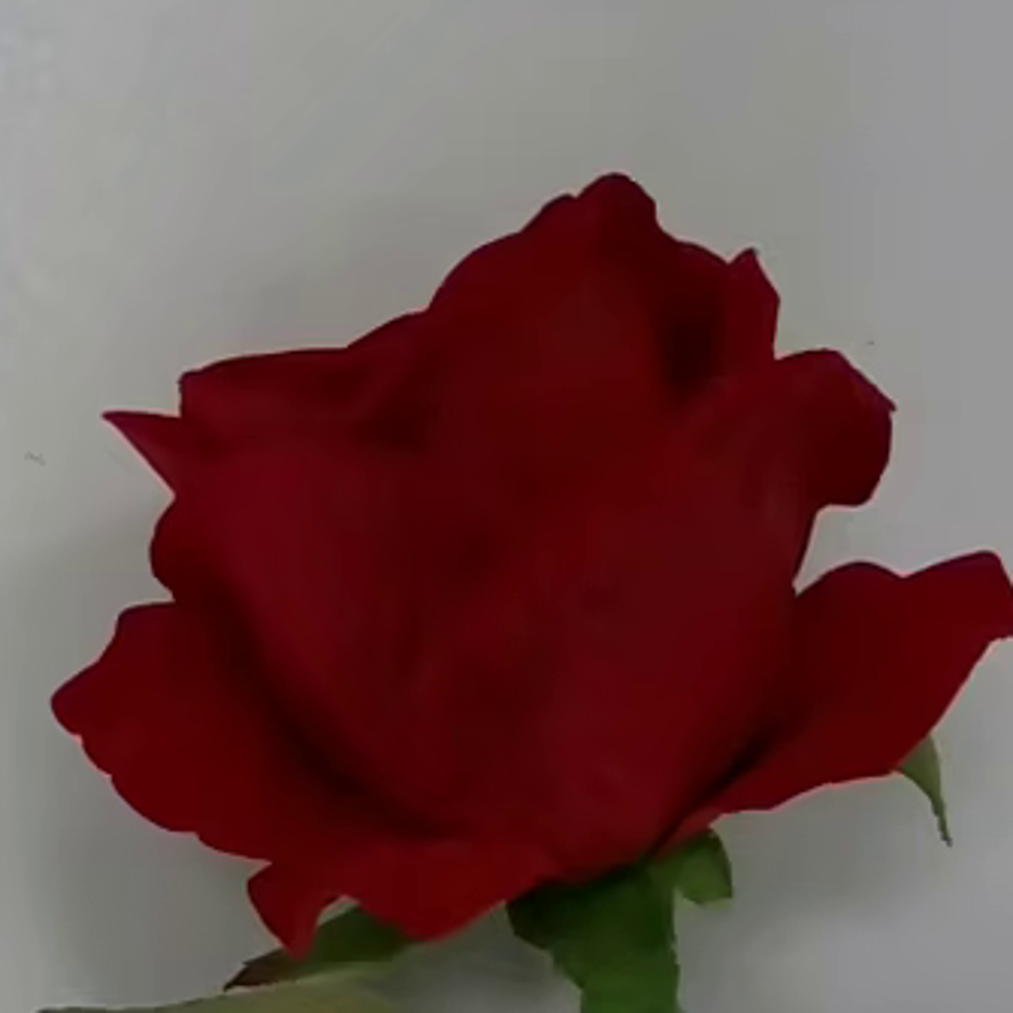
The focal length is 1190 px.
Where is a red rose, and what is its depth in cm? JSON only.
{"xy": [560, 554], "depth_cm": 9.9}
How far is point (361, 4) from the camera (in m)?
0.161
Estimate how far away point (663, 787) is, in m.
0.109
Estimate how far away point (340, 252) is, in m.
0.160
